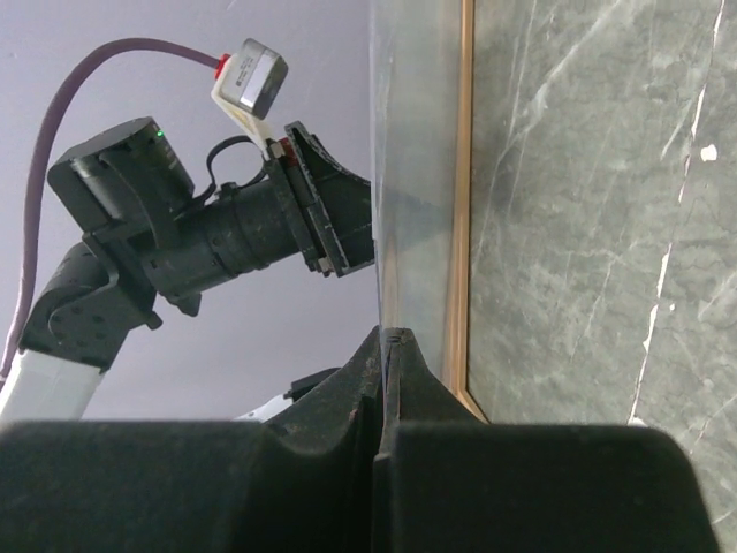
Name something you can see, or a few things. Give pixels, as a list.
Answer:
- wood strip [461, 197]
- clear pane [411, 173]

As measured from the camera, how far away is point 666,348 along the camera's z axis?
19.5cm

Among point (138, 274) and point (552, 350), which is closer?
point (552, 350)

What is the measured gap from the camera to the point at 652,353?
8.03 inches

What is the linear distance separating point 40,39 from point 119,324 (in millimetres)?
409

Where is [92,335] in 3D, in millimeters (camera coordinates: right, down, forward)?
(-190, 41, 361)

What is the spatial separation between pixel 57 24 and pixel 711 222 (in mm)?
666

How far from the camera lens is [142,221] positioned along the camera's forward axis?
13.06 inches

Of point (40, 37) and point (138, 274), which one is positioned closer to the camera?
point (138, 274)

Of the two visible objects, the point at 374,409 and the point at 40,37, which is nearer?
the point at 374,409

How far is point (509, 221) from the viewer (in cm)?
32.6

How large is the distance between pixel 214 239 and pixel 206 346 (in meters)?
0.456

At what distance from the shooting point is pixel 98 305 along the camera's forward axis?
0.350m

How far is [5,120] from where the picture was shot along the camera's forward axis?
0.602m

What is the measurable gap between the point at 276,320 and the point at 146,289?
1.338 feet

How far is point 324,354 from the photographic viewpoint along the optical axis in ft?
2.638

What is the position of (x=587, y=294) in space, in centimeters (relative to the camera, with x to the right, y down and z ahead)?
(11.2, 0.9, 24.6)

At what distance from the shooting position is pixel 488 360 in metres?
0.394
